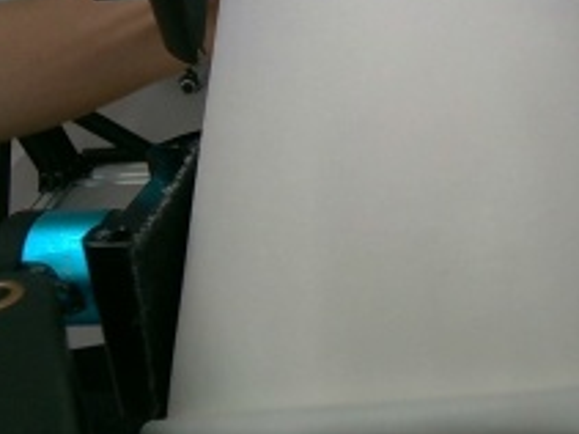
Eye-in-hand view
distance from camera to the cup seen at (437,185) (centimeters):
8.1
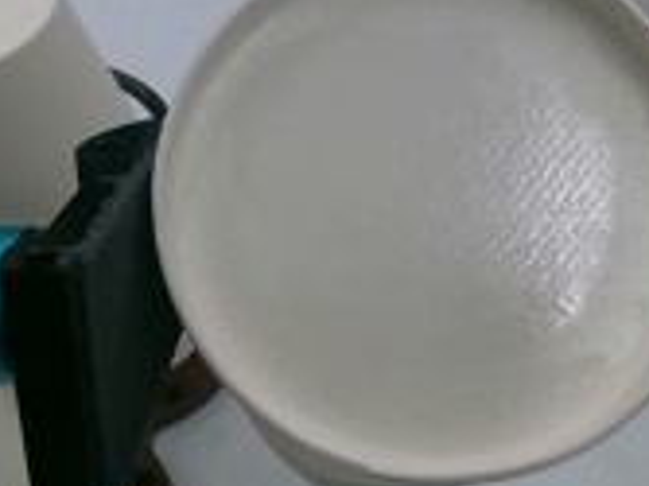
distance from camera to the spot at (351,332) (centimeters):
8.1
